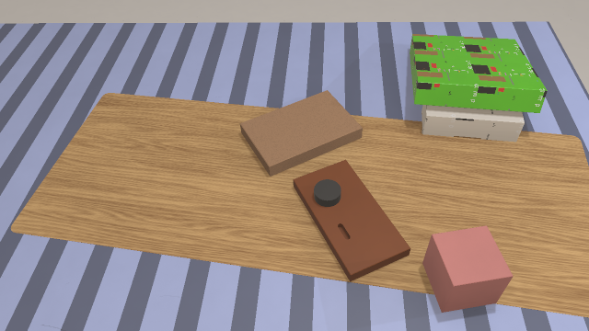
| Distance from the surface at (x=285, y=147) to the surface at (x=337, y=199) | 8.7 cm |
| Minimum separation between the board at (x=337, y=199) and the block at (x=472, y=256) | 1.3 cm |
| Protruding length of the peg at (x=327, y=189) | 1.0 cm |
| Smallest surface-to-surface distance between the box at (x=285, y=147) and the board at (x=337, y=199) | 2.3 cm |
